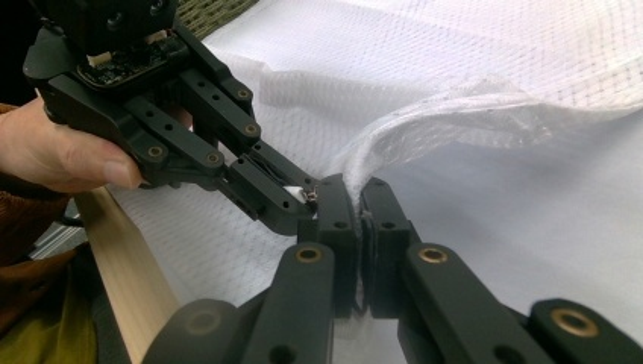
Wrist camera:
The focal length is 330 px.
the surface at (452,73) depth (from camera): 23.0 centimeters
closer to camera (the surface at (537,231) vs the surface at (331,43)): the surface at (537,231)
estimated depth of the surface at (96,210): 27.2 centimeters
camera range to the surface at (575,131): 17.8 centimeters
sensor-to-surface at (416,196) distance: 18.6 centimeters
the surface at (449,222) depth: 17.1 centimeters
